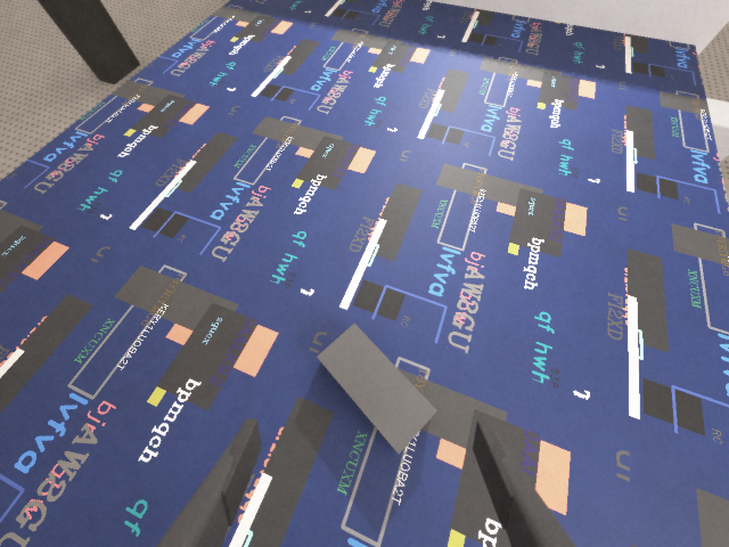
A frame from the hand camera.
**Question:** How far from the camera would you say the block at (377, 388) is? In centimetres, please. Number only.
**Answer:** 18.0

**Question:** Which is closer: pixel (494, 343), pixel (669, 137)?
**Answer:** pixel (494, 343)

**Question:** the depth at pixel (390, 451)? In centimetres, please. Number only.
**Answer:** 18.1

**Question:** Which of pixel (8, 517) or pixel (684, 313) is the shorter distance from the camera?
**Answer:** pixel (8, 517)

**Question:** Looking at this photo, what's the depth of pixel (669, 376)? In centimetres, please. Number only.
**Answer:** 20.0

**Question:** Estimate the distance from the camera to pixel (727, 441). In centimetres, please. Number only.
**Answer:** 18.2

**Question:** how far between pixel (727, 441) and the block at (377, 388)
In centimetres, please. Number only.
**Answer:** 21.9

